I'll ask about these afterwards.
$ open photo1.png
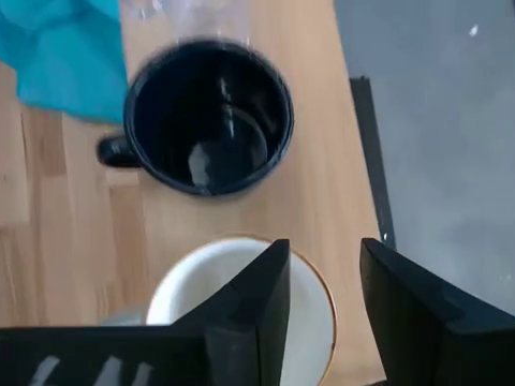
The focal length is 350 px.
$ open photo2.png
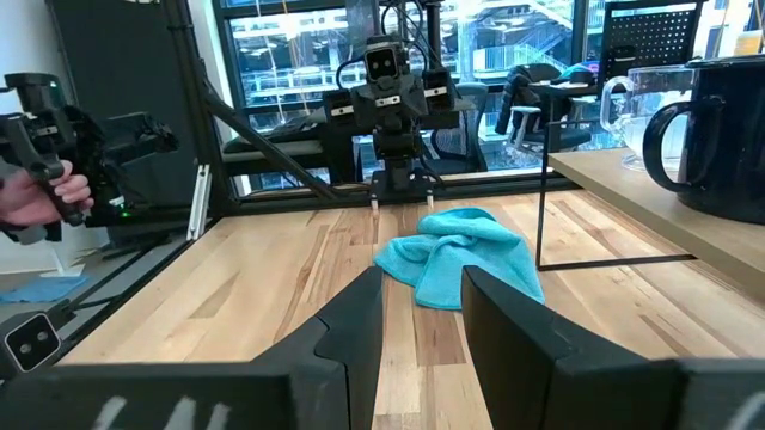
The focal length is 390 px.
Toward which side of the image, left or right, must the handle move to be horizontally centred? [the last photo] left
